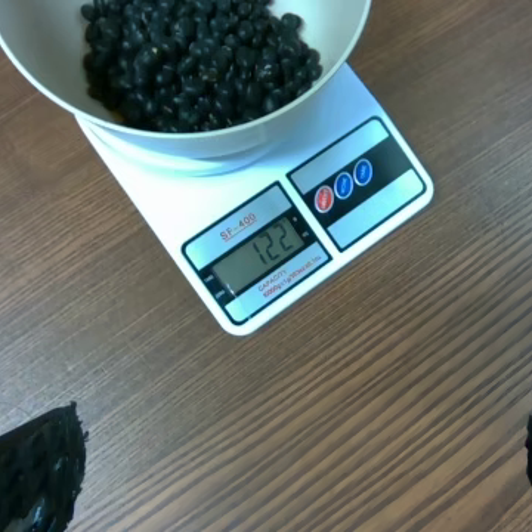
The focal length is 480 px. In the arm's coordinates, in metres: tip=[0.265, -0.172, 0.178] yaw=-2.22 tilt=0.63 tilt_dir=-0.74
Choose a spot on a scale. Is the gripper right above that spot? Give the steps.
Scale: pixel (262, 226)
Where the gripper would land: (294, 380)
Error right in the image ~ -0.020 m
Error up in the image ~ 0.086 m
Image right, in the arm's axes = (cos(yaw), sin(yaw)) = (cos(-2.22), sin(-2.22)) = (-0.605, -0.797)
Image up, in the arm's axes = (-sin(yaw), cos(yaw)) = (0.797, -0.605)
Move = error right * image right + error up * image up = -0.020 * (-0.605, -0.797) + 0.086 * (0.797, -0.605) = (0.081, -0.036) m
Goal = tip + move = (0.265, -0.172) + (0.081, -0.036) = (0.346, -0.208) m
Length of the move = sqrt(0.081**2 + (-0.036)**2) = 0.089 m
Lined up (within 0.02 m)? 0.089 >= 0.02, so no
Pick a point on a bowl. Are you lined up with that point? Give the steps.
Bowl: pixel (39, 27)
Where the gripper would land: (294, 380)
Error right in the image ~ -0.123 m
Error up in the image ~ 0.165 m
Image right, in the arm's axes = (cos(yaw), sin(yaw)) = (cos(-2.22), sin(-2.22)) = (-0.605, -0.797)
Image up, in the arm's axes = (-sin(yaw), cos(yaw)) = (0.797, -0.605)
Move = error right * image right + error up * image up = -0.123 * (-0.605, -0.797) + 0.165 * (0.797, -0.605) = (0.206, -0.002) m
Goal = tip + move = (0.265, -0.172) + (0.206, -0.002) = (0.471, -0.174) m
Length of the move = sqrt(0.206**2 + (-0.002)**2) = 0.206 m
Lined up (within 0.02 m)? 0.206 >= 0.02, so no
